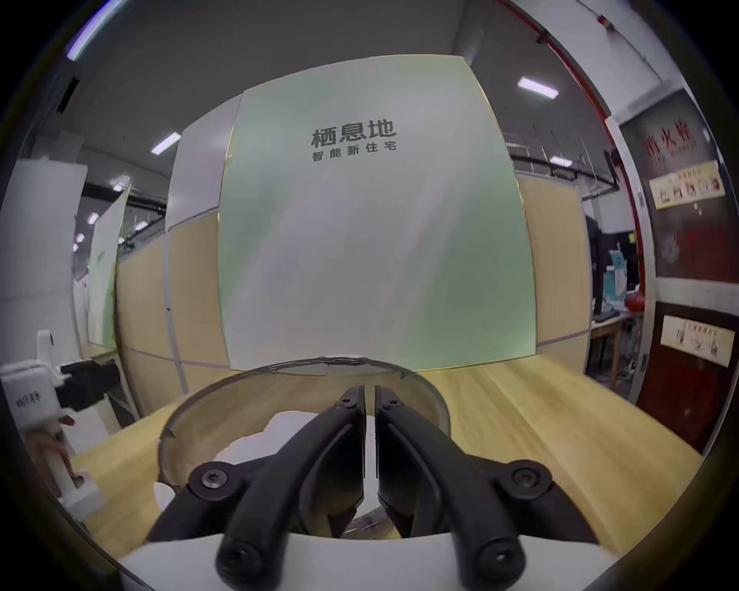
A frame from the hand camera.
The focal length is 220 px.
Which is farther from the spot the photo was taken from, the spot at pixel (201, 312) or the spot at pixel (509, 188)?

spot at pixel (201, 312)

Looking at this photo, what's the depth of the spot at pixel (342, 267), in millimeters? Number only.

662

Please tell me the depth of the spot at pixel (413, 212) as seen from the camera. Answer in millimeters. Number only.

631

